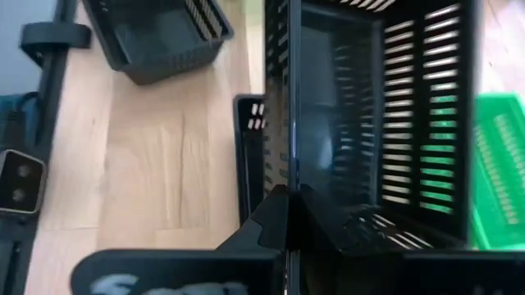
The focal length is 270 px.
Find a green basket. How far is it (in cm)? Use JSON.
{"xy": [498, 163], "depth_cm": 29.3}
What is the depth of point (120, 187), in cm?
23.4
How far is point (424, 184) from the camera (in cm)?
16.1
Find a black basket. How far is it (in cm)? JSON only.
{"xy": [162, 38], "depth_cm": 28.9}
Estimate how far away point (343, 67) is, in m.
0.174
